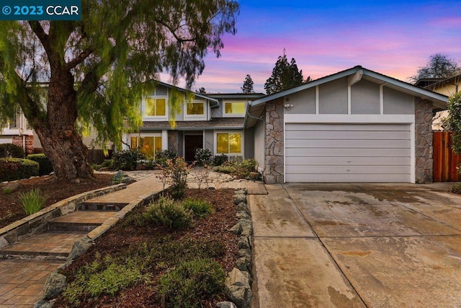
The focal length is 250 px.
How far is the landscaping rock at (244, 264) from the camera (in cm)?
276.3
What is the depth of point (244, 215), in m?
4.611
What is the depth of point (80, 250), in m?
3.137
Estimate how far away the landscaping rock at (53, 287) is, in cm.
232.0
